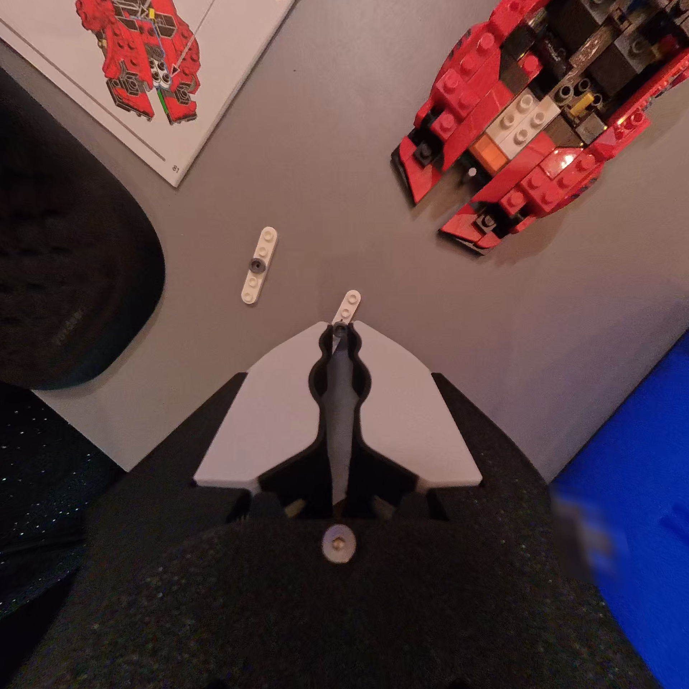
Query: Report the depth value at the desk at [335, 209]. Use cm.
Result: 14.1 cm
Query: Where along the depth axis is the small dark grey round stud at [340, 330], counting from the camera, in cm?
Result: 15.3 cm
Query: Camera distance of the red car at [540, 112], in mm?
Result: 114 mm
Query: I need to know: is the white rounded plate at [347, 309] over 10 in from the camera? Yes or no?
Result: No
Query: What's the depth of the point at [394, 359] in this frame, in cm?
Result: 10.1 cm
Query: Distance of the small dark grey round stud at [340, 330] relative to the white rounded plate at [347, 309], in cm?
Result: 1.2 cm
